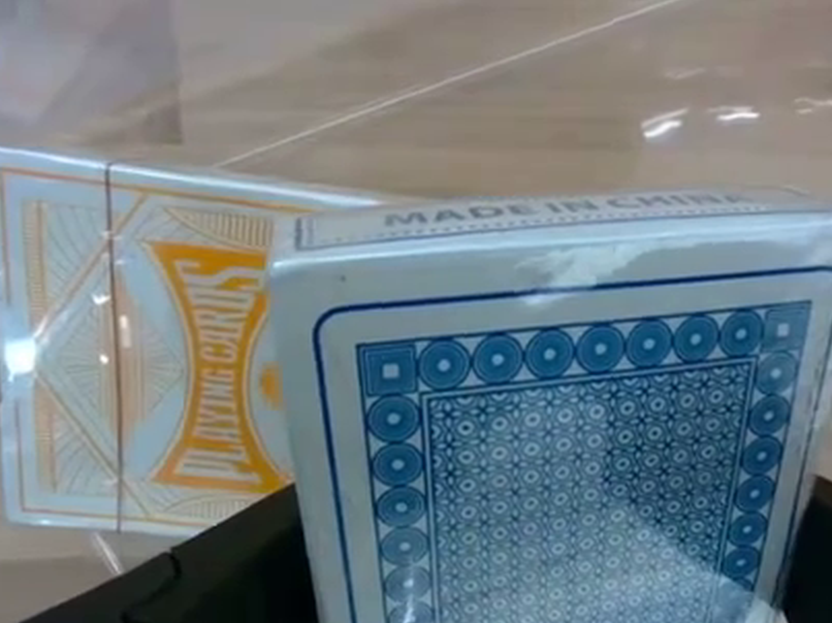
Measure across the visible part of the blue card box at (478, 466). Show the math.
Actual size ≈ 6.2 cm
Edge pixels: (294, 466), (814, 466)
Apparent size = 814 - 294 = 520 px
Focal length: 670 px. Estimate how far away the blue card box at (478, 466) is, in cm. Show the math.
Depth = focal length * actual size / apparent size = 670 * 6.2 / 520 = 8.0 cm
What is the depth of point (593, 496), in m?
0.080
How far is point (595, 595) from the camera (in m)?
0.086
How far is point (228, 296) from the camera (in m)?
0.121
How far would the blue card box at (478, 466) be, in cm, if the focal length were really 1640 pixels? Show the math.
Depth = focal length * actual size / apparent size = 1640 * 6.2 / 520 = 19.6 cm
